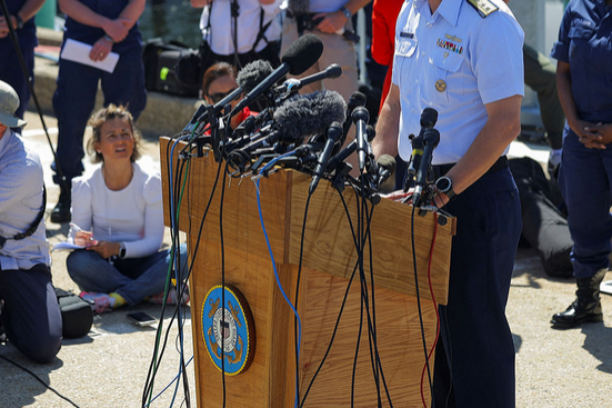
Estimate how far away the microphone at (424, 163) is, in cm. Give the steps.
Edge pixels: (427, 129), (423, 208)
Real span across the view ≈ 21.3 cm
Apparent span = √((427 - 423)² + (208 - 129)²) = 79 px
Focal length ≈ 2210 px
Distance = focal length × real span / apparent span = 2210 × 21.3 / 79 = 595.9 cm
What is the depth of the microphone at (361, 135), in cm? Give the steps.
Edge pixels: (358, 105), (366, 173)
Real span across the view ≈ 18.5 cm
Apparent span = √((366 - 358)² + (173 - 105)²) = 68 px
Distance = focal length × real span / apparent span = 2210 × 18.5 / 68 = 601.2 cm
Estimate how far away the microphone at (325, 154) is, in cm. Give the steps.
Edge pixels: (336, 121), (312, 193)
Real span across the view ≈ 20.4 cm
Apparent span = √((336 - 312)² + (193 - 121)²) = 76 px
Distance = focal length × real span / apparent span = 2210 × 20.4 / 76 = 593.2 cm
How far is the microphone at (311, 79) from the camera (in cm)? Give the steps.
Edge pixels: (285, 89), (341, 69)
Real span across the view ≈ 17.0 cm
Apparent span = √((341 - 285)² + (89 - 69)²) = 59 px
Distance = focal length × real span / apparent span = 2210 × 17.0 / 59 = 636.8 cm
